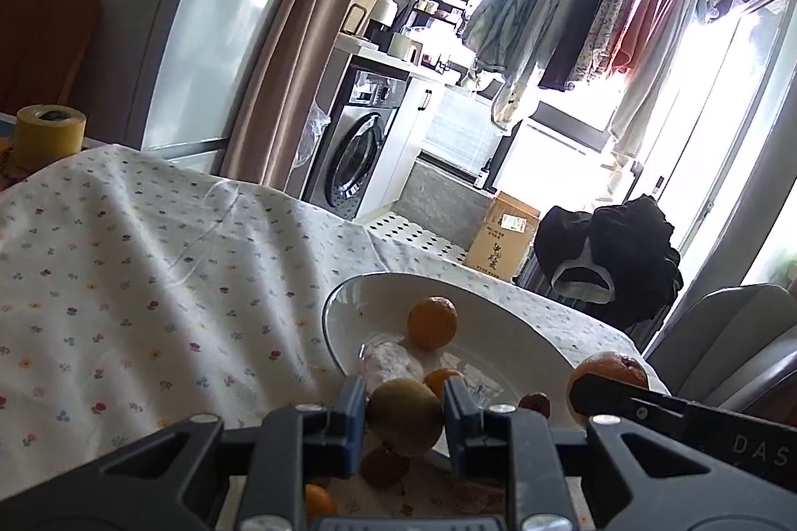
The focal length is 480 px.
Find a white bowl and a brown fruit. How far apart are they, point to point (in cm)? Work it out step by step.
White bowl: pixel (504, 359), depth ≈ 37.5 cm
Brown fruit: pixel (404, 412), depth ≈ 13.4 cm
Difference across the image ≈ 8.5 cm
Depth difference = 37.5 − 13.4 = 24.1 cm
Distance = √(difference across the image² + depth difference²) = √(8.5² + 24.1²) = 25.6 cm
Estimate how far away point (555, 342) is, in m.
0.48
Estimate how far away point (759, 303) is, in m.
0.90
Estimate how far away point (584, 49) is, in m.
1.78
